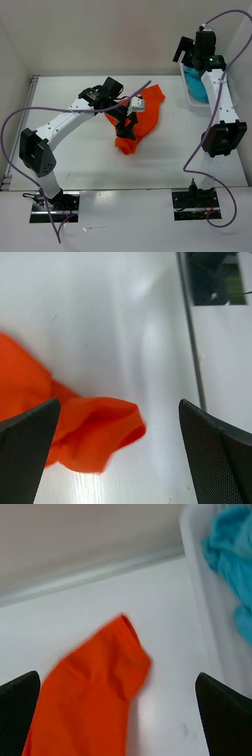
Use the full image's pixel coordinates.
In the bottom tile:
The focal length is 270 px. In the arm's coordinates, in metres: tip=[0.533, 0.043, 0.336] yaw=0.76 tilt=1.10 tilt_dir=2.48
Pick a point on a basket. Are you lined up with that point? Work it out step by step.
Basket: at (203, 583)
Spot straight below the gripper: (178, 693)
Gap right in the picture ≈ 0.051 m
Gap up in the picture ≈ 0.151 m
Picture right, in the arm's axes = (cos(yaw), sin(yaw)) = (cos(0.76), sin(0.76)) = (0.725, 0.689)
Picture up, in the arm's axes = (-sin(yaw), cos(yaw)) = (-0.689, 0.725)
Move = gap right * picture right + gap up * picture up = 0.051 * (0.725, 0.689) + 0.151 * (-0.689, 0.725) = (-0.067, 0.145) m
Goal = tip + move = (0.533, 0.043) + (-0.067, 0.145) = (0.466, 0.188) m
Length of the move = sqrt((-0.067)^2 + 0.145^2) = 0.160 m
Lined up (within 0.02 m)? 0.160 >= 0.02, so no
